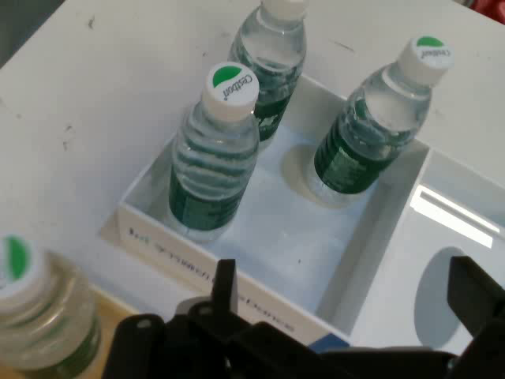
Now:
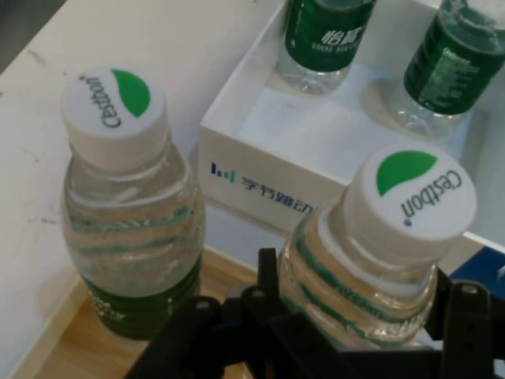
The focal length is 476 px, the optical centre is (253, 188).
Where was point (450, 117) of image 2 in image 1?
[347, 194]
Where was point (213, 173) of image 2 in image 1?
[132, 234]
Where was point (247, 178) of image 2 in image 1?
[158, 244]
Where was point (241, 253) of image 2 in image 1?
[150, 301]
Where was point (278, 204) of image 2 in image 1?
[184, 267]
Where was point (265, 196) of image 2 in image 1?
[173, 259]
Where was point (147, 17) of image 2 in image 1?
[101, 63]
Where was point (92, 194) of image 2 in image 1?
out of view
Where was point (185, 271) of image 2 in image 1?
[71, 352]
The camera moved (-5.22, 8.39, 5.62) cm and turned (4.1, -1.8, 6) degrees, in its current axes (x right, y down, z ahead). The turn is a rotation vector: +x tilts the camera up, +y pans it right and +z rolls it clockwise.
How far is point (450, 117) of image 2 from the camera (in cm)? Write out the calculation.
In image 1: (347, 194)
Lens distortion: small
Corrected for the turn = (347, 194) rotated by (-4.1, 1.8, -6) degrees = (365, 217)
Parallax in y = 217 - 117 = 100 px
Pixels from centre = 217 - 188 = 29 px
Depth = (focal length * move down - pixels from centre * move ahead) / parallax = (476 * 8.39 - 29 * 5.62) / 100 = (3993.64 - 162.98) / 100 = 3830.66 / 100 = 38.3 cm
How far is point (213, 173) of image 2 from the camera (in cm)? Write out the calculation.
In image 1: (132, 234)
Lens distortion: small
Corrected for the turn = (132, 234) rotated by (-4.1, 1.8, -6) degrees = (154, 280)
Parallax in y = 280 - 173 = 107 px
Pixels from centre = 280 - 188 = 92 px
Depth = (focal length * move down - pixels from centre * move ahead) / parallax = (476 * 8.39 - 92 * 5.62) / 107 = (3993.64 - 517.04) / 107 = 3476.6 / 107 = 32.5 cm
